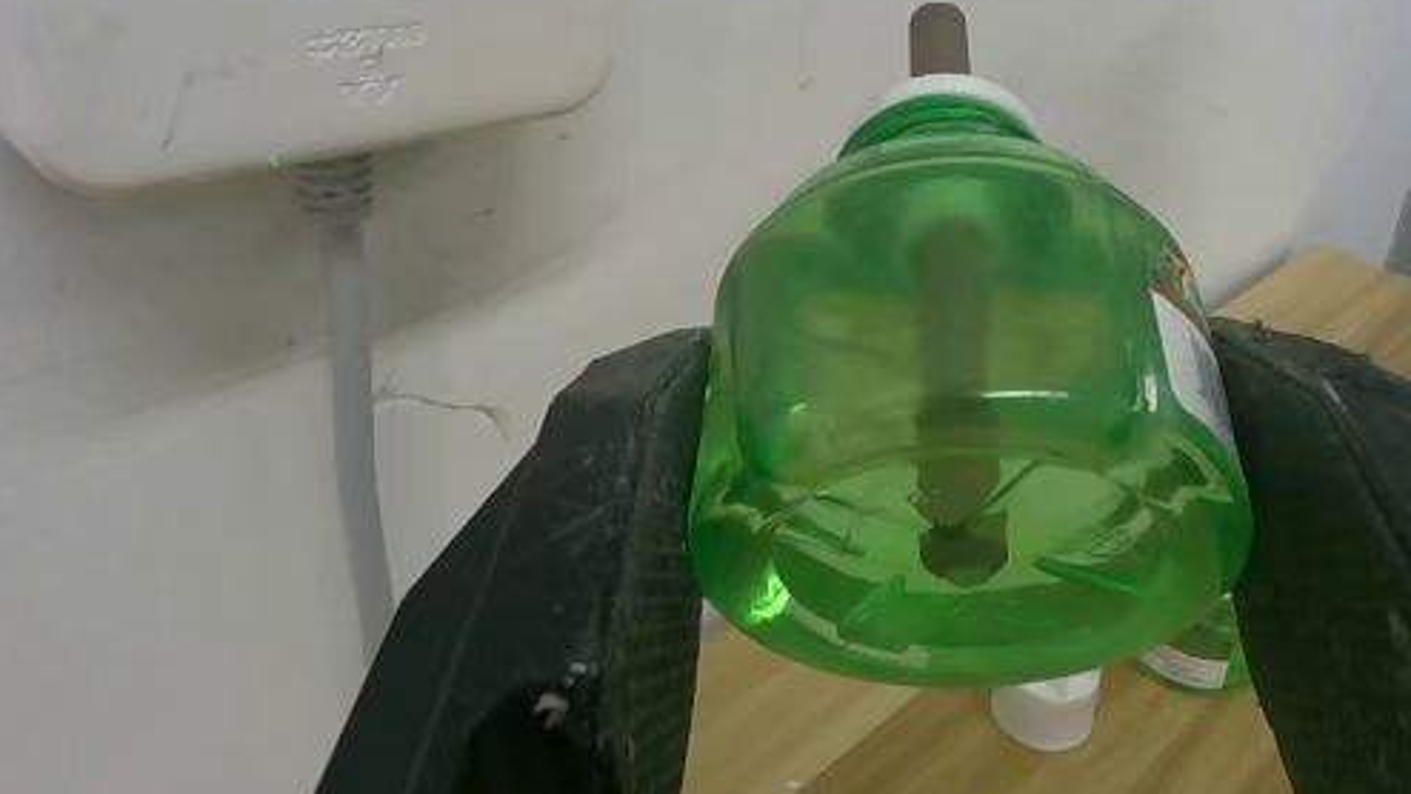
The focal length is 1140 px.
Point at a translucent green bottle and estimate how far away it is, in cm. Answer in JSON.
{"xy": [966, 424], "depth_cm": 7.6}
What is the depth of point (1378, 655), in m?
0.065
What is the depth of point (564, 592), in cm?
6.3
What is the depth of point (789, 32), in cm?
26.8
